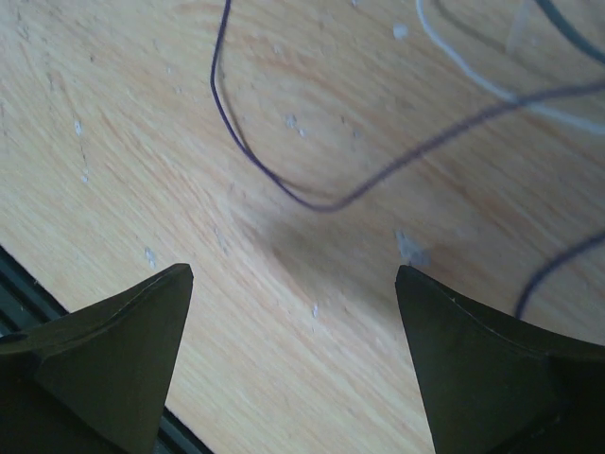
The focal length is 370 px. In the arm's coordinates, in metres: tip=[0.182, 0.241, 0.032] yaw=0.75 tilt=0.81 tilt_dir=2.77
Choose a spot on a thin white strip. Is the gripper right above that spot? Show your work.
Thin white strip: pixel (563, 117)
Going straight down, the gripper lands at: (313, 261)
Offset right in the image ≈ 0.091 m
Offset up in the image ≈ 0.058 m
Image right, in the arm's axes = (cos(yaw), sin(yaw)) = (cos(0.75), sin(0.75)) = (0.732, 0.682)
Image up, in the arm's axes = (-sin(yaw), cos(yaw)) = (-0.682, 0.732)
Move = offset right × image right + offset up × image up = 0.091 × (0.732, 0.682) + 0.058 × (-0.682, 0.732) = (0.027, 0.105) m
Goal = tip + move = (0.182, 0.241) + (0.027, 0.105) = (0.209, 0.346) m
Distance to move = √(0.027² + 0.105²) = 0.108 m
Lined up (within 0.02 m)? 0.108 ≥ 0.02, so no
